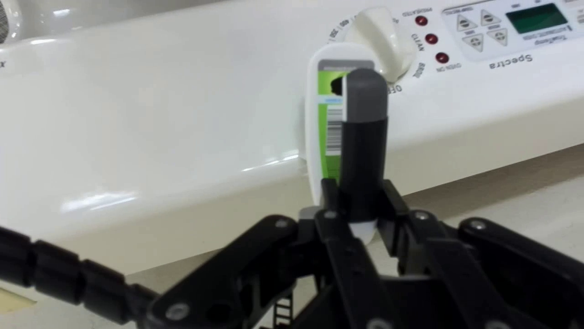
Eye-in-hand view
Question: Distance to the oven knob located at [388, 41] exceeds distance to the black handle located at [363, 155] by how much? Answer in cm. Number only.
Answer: 7.1

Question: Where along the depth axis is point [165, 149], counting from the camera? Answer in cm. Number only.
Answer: 20.6

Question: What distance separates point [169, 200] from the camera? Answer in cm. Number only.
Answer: 19.8

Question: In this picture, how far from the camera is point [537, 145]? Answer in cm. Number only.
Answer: 26.8

